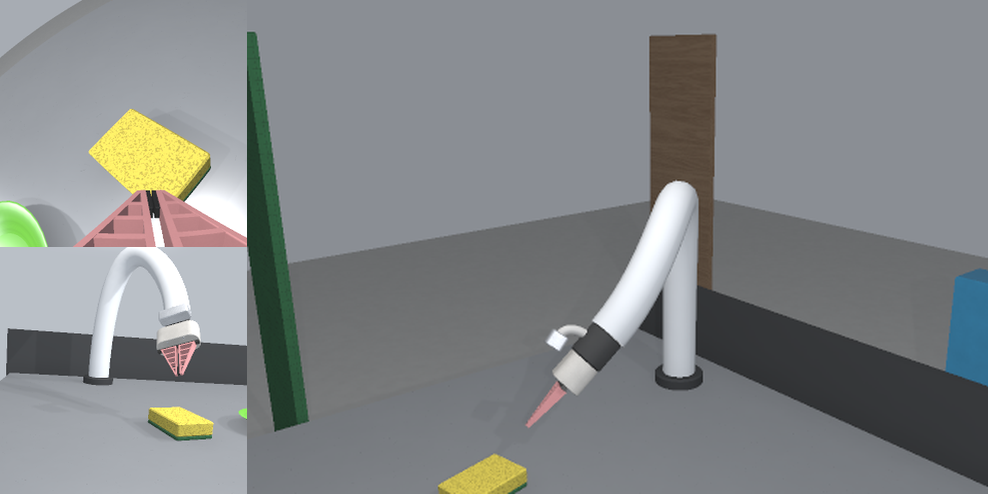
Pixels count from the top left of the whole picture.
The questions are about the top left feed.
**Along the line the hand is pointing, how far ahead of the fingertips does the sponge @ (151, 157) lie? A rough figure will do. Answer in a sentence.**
The approach depth from the fingertips to the sponge @ (151, 157) is about 9 cm.

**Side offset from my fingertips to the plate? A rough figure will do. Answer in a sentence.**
The horizontal offset in the image from the tool tip to the plate is 18 cm to the left.

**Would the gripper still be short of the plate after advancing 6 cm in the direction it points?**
yes

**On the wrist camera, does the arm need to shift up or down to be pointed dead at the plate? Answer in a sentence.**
In the camera picture, the jaws need to travel toward the plate by going down.

